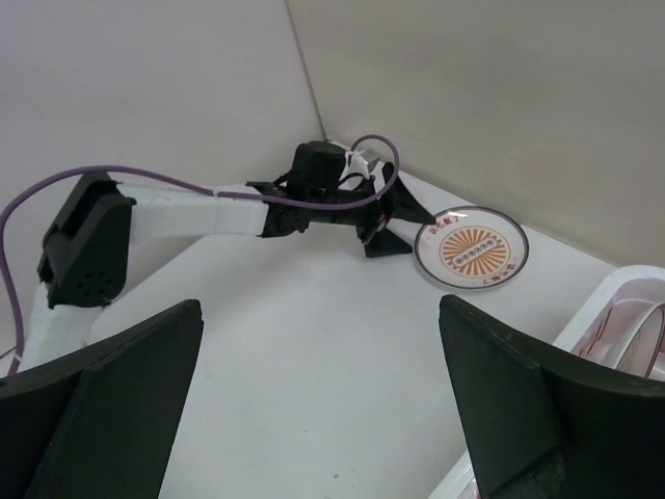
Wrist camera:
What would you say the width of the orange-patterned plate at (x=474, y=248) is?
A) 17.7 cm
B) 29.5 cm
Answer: A) 17.7 cm
